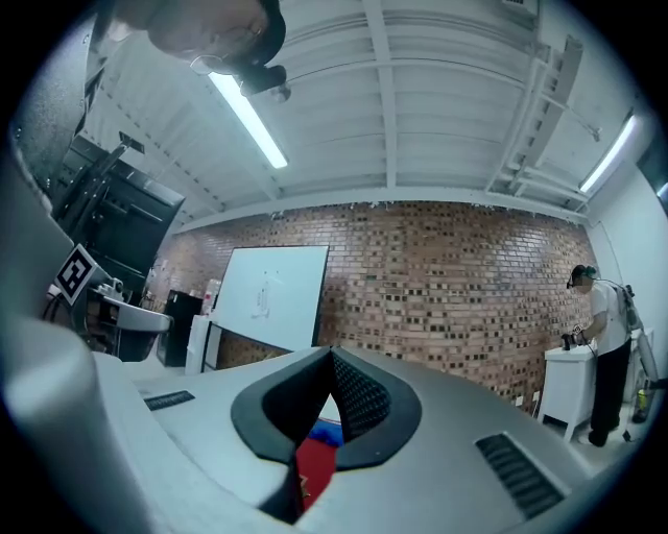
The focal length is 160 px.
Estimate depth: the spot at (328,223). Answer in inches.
81.3 inches
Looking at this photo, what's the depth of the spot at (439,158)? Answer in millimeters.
1621 millimeters
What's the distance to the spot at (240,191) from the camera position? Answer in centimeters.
278.0 centimeters
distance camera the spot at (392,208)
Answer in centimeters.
188.7 centimeters
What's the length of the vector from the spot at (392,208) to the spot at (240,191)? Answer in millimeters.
2852 millimeters
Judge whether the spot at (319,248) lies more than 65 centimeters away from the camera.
Yes
